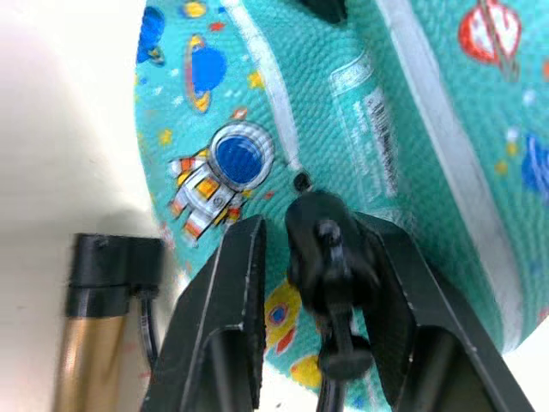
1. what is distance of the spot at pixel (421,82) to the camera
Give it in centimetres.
Somewhere near 7.1 centimetres.
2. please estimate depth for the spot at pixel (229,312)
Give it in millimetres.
I'd say 61 millimetres.
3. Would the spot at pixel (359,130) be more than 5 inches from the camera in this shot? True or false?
False
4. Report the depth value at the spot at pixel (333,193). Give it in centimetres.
About 9.7 centimetres from the camera.
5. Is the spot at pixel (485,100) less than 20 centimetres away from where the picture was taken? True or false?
True
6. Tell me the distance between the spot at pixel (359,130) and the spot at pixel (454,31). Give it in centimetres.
They're about 3.3 centimetres apart.
